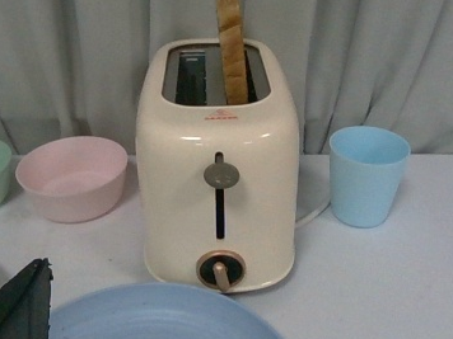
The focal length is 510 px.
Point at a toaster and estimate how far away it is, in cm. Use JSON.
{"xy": [216, 161], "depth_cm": 35.4}
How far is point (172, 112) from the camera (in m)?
0.376
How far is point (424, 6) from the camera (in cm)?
50.4
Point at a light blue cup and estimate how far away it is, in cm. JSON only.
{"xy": [362, 193], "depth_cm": 48.0}
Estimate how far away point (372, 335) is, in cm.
39.7
